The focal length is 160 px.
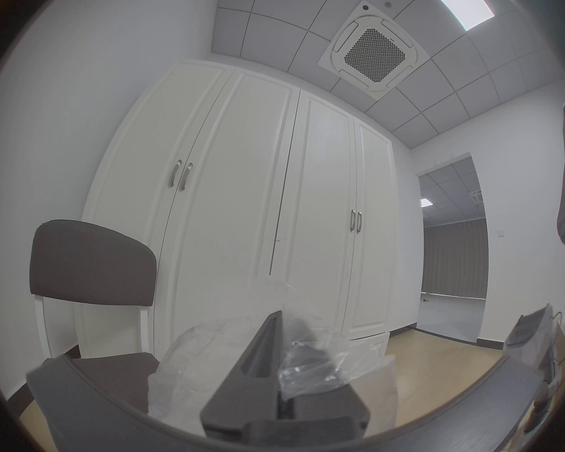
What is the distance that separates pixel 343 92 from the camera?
1669 mm

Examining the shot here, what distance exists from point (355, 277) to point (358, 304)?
0.145m

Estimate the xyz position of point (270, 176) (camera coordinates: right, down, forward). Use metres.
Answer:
(-0.051, -0.203, 0.646)

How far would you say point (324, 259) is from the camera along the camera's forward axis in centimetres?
67.7

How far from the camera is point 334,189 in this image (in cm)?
74.9

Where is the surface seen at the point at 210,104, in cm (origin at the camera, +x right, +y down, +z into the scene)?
(-32.7, -55.5, 60.1)

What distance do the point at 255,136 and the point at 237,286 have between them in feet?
2.015

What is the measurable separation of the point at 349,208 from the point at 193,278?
2.427 ft

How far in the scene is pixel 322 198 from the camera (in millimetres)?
716

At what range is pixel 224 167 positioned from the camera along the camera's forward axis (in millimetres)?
588

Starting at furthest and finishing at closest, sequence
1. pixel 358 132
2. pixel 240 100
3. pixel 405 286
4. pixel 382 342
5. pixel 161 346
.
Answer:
pixel 405 286, pixel 358 132, pixel 382 342, pixel 240 100, pixel 161 346

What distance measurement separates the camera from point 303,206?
67.7 centimetres

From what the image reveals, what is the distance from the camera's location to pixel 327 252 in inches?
27.02

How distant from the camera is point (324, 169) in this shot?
748mm

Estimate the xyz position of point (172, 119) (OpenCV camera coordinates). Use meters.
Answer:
(-0.469, -0.459, 0.535)

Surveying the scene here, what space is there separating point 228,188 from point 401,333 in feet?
8.458

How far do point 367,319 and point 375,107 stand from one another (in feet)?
8.328

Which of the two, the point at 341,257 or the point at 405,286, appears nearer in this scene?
the point at 341,257

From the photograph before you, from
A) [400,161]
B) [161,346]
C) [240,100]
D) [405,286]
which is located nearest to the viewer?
[161,346]

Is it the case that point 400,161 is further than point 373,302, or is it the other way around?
point 400,161

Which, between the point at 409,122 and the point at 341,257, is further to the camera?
the point at 409,122

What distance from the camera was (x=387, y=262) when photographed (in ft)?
2.690

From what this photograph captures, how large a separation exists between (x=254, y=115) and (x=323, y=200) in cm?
51.2
